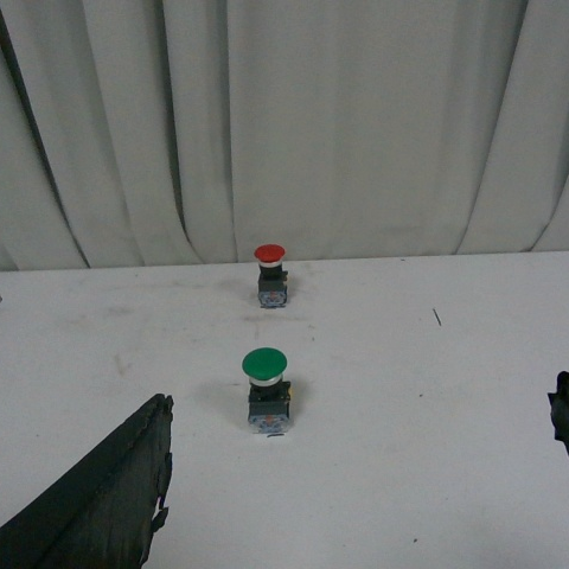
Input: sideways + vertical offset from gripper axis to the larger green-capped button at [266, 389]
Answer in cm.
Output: Left: 4.3 cm and down: 20.1 cm.
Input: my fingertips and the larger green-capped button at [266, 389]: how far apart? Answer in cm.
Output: 30.5 cm.
